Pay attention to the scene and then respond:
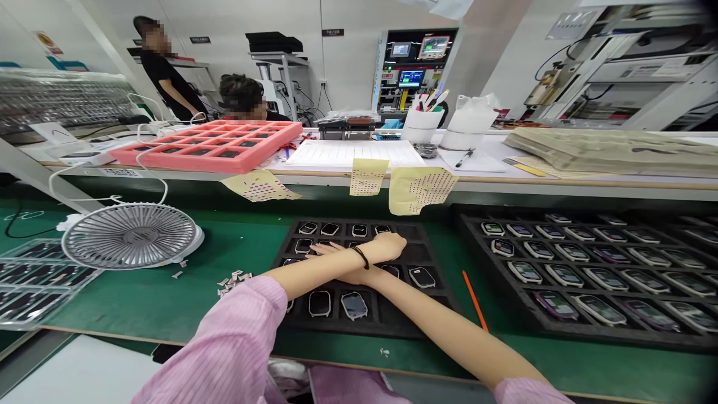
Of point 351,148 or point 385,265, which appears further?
point 351,148

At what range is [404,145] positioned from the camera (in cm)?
49.5

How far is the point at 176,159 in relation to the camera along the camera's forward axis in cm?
31.6

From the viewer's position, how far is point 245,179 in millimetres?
379

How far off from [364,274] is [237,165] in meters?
0.359

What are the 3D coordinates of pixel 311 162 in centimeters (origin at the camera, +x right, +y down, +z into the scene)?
(-10.7, -11.6, 38.8)

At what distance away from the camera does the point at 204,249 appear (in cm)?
41.1

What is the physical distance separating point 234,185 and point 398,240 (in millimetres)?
403

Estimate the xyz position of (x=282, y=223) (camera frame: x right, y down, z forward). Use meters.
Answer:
(-0.228, 0.084, 0.506)

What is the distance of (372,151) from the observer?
0.453m

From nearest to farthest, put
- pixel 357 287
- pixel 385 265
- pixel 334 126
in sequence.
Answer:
pixel 357 287, pixel 385 265, pixel 334 126

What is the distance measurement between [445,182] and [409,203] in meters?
0.093

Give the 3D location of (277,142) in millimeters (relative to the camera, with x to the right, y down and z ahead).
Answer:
(-205, -197, 429)

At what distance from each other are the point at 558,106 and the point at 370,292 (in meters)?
1.581

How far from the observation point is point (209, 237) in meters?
0.444

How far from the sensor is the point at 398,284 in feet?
1.071

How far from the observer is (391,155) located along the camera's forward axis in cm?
43.3

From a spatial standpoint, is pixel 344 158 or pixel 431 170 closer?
pixel 431 170

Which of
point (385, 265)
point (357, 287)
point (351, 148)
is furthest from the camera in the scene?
point (351, 148)

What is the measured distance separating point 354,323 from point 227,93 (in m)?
1.216

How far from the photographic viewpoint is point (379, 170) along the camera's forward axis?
35.3 centimetres

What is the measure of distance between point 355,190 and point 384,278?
23.4cm
